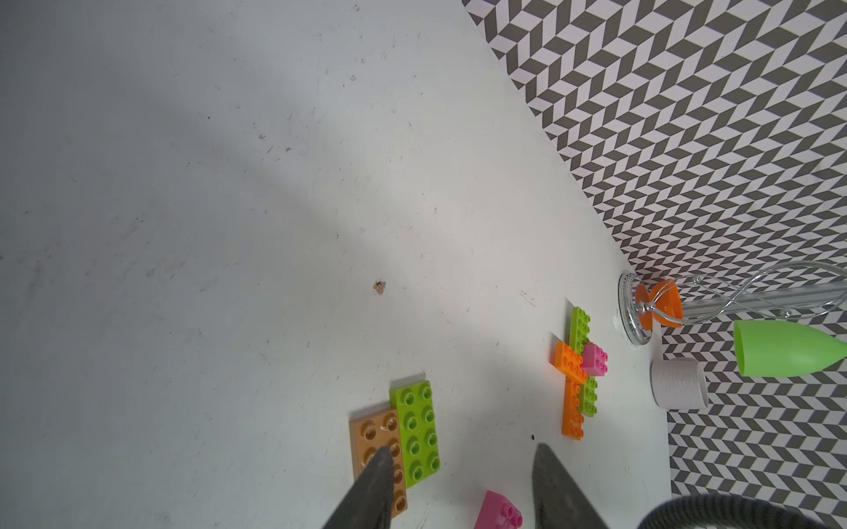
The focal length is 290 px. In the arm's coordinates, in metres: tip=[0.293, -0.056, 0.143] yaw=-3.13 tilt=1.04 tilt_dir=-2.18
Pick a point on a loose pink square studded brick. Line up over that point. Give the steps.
Loose pink square studded brick: at (497, 510)
Going straight down, the gripper lands at: (300, 417)
Offset right in the picture ≈ 0.170 m
Offset up in the picture ≈ -0.082 m
Picture right, in the arm's axes = (cos(yaw), sin(yaw)) = (cos(-3.13), sin(-3.13)) = (-1.000, -0.012)
Picture up, in the arm's axes = (-sin(yaw), cos(yaw)) = (0.012, -1.000)
Move = offset right · picture right + offset up · picture up = 0.170 · (-1.000, -0.012) + (-0.082) · (0.012, -1.000) = (-0.171, 0.080) m
Target = tip + move = (0.293, -0.056) + (-0.171, 0.080) = (0.122, 0.024) m
Distance to move = √((-0.171)² + 0.080²) = 0.189 m
Lined up already (within 0.02 m)? 0.189 ≥ 0.02, so no
